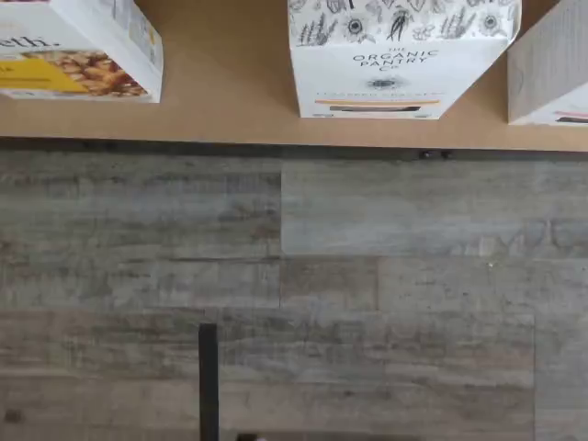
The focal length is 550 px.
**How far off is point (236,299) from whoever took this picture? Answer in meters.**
Close to 0.552 m.

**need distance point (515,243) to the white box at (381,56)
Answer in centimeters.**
About 30.0 cm.

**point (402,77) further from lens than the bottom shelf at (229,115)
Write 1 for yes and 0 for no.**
0

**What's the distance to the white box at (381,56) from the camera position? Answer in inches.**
Close to 12.5 in.

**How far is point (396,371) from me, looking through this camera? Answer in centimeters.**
54.4 cm or so.

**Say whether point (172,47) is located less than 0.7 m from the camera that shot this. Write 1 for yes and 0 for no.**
1

